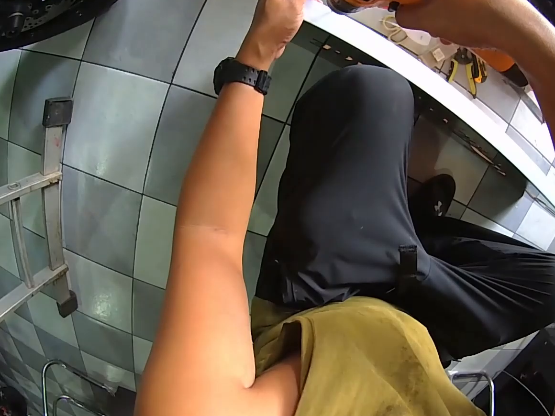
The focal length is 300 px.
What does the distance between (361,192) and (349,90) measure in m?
0.123

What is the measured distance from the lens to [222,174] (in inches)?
12.76

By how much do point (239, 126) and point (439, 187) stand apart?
2.057 feet

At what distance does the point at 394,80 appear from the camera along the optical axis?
321 mm

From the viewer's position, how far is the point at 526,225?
816 millimetres

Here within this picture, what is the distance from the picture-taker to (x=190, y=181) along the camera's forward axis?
12.88 inches

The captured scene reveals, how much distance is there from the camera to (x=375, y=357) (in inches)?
9.23

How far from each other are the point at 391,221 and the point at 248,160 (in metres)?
0.195

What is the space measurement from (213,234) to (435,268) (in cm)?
31.7

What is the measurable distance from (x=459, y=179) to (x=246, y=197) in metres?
0.684

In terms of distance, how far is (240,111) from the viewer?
12.85 inches

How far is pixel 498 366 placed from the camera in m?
1.272

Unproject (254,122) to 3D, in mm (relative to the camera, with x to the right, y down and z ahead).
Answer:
(-30, -103, 344)

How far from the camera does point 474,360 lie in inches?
48.59

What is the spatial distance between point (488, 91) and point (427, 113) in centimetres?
21.5

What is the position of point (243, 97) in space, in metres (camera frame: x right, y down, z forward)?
(-0.042, -0.128, 0.324)

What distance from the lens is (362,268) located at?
1.232ft

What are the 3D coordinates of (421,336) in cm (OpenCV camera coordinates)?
(18.8, 17.3, 33.1)
